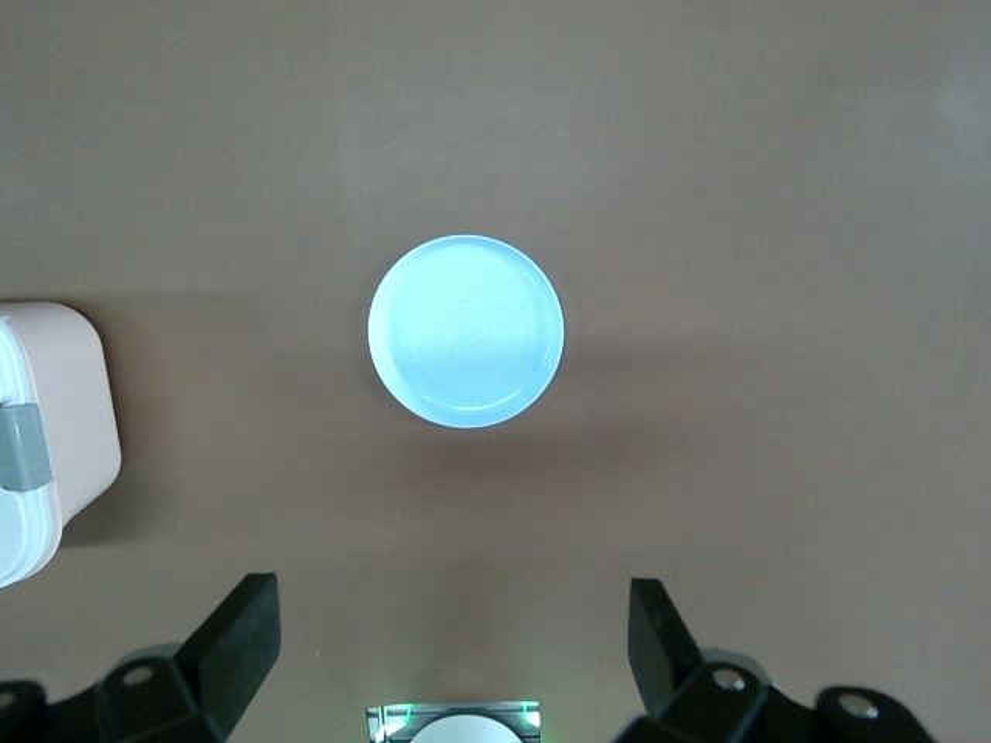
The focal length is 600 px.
In the gripper's forward direction, the gap from the tips to the light blue plate near (466, 321) measures 424 millimetres.
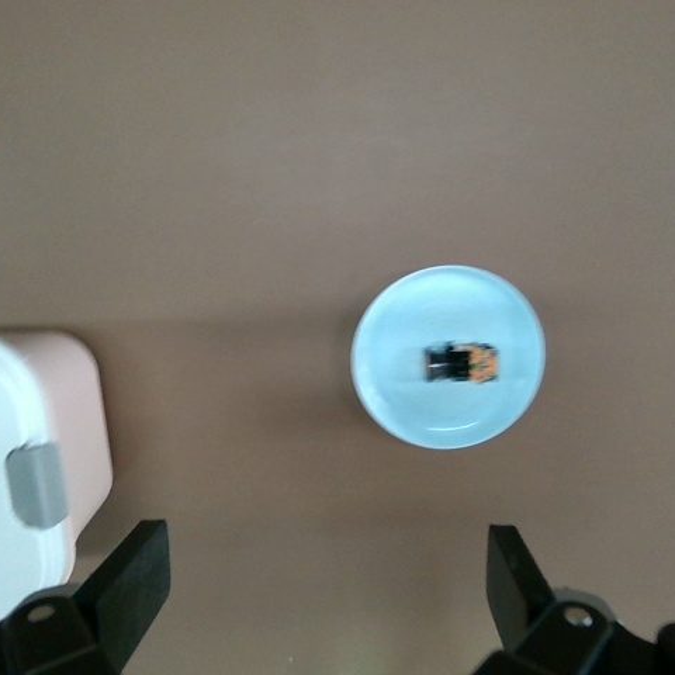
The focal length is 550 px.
In the gripper's forward direction, the gap from the tips to the light blue plate near (452, 303) measures 377 millimetres.
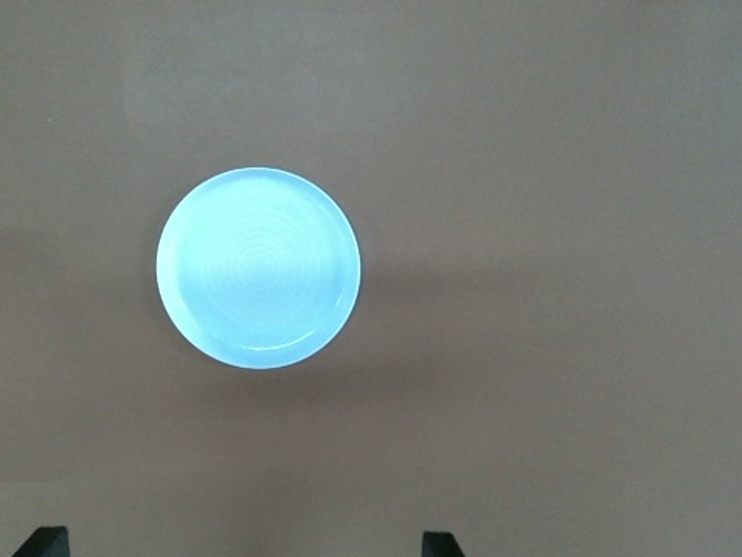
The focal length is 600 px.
In the gripper's forward direction, the gap from the tips to the light blue plate near (258, 255) measures 403 millimetres.
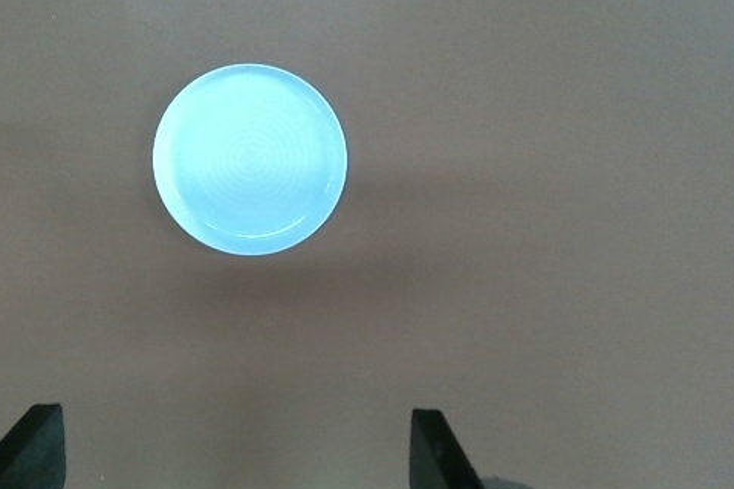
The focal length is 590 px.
In the gripper's forward direction, the gap from the tips to the light blue plate near (250, 150) measures 423 millimetres.
